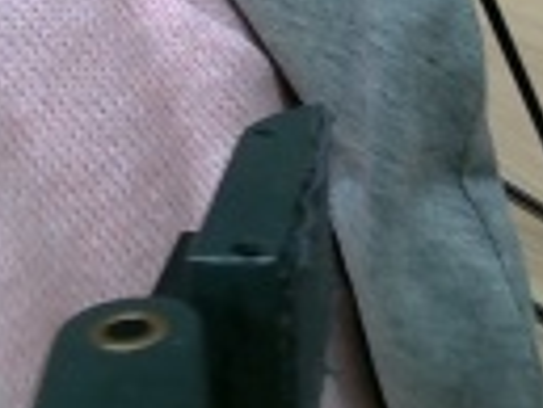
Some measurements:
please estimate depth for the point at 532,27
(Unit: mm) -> Looks like 347 millimetres.
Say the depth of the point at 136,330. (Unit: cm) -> Approximately 7 centimetres.
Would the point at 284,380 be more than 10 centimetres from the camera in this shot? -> no
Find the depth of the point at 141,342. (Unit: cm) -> The camera is 7 centimetres from the point at 141,342.
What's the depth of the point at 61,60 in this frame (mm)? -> It's roughly 129 millimetres from the lens.
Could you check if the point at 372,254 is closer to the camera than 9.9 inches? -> yes
